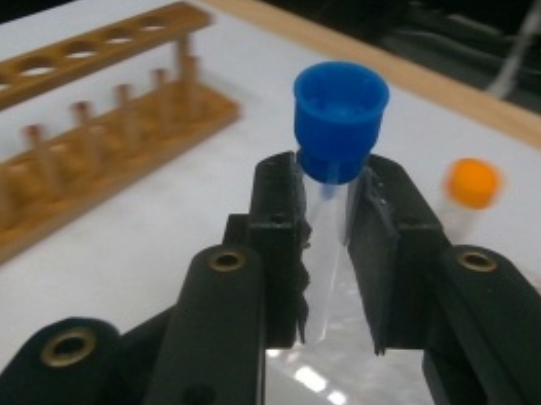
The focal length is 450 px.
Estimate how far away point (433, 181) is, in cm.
35.8
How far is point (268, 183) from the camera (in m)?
0.085
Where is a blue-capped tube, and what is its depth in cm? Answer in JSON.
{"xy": [340, 91], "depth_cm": 6.6}
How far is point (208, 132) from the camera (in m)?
0.367
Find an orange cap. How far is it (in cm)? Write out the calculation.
Pixel: (474, 181)
Edge pixels: (451, 172), (495, 194)
Span in pixels = sqrt((495 - 451)^2 + (194 - 172)^2) = 49 px
Actual span: about 1.9 cm
Distance from the camera = focal length * actual span / span in pixels = 450 * 1.9 / 49 = 17.4 cm
